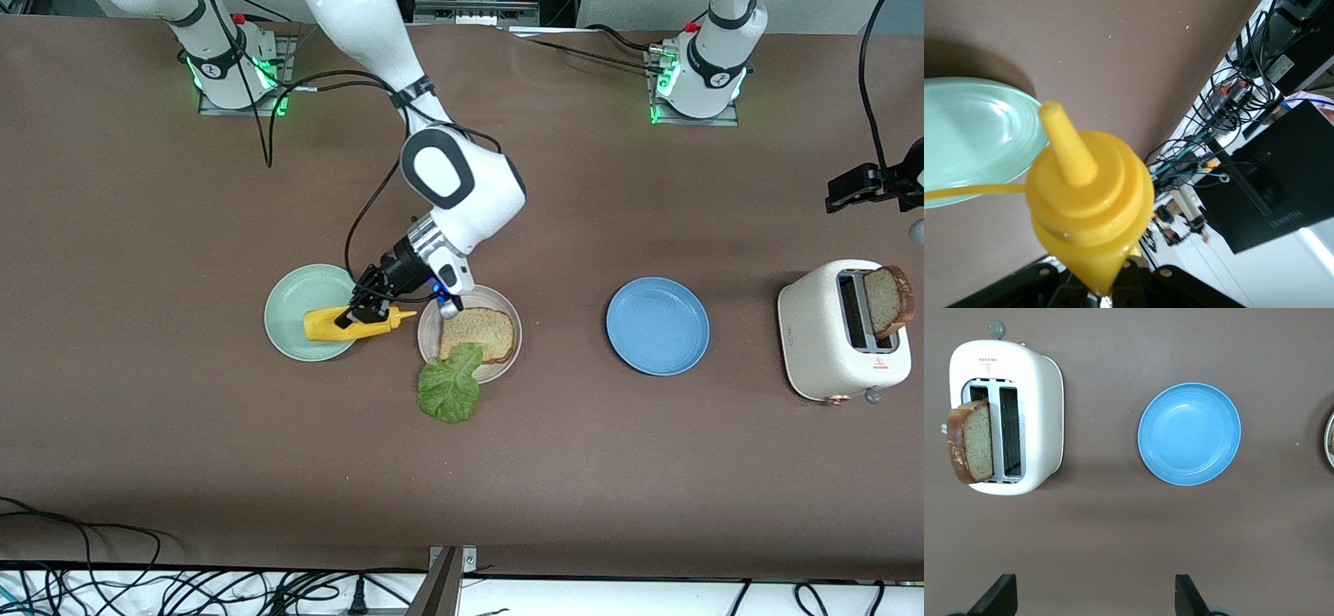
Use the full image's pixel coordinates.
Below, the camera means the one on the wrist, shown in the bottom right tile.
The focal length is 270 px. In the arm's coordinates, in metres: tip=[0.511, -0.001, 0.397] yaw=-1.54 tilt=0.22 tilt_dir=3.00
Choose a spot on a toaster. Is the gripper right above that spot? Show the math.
Toaster: pixel (1008, 415)
Spot straight below the gripper: (1115, 449)
Error right in the image ~ -0.156 m
Error up in the image ~ 0.081 m
Image right, in the arm's axes = (cos(yaw), sin(yaw)) = (cos(-1.54), sin(-1.54)) = (0.031, -1.000)
Image up, in the arm's axes = (-sin(yaw), cos(yaw)) = (1.000, 0.031)
Move = error right * image right + error up * image up = -0.156 * (0.031, -1.000) + 0.081 * (1.000, 0.031) = (0.076, 0.159) m
Target = tip + move = (0.511, -0.001) + (0.076, 0.159) = (0.587, 0.158) m
Length of the move = sqrt(0.076**2 + 0.159**2) = 0.176 m
Lined up (within 0.02 m)? 0.176 >= 0.02, so no
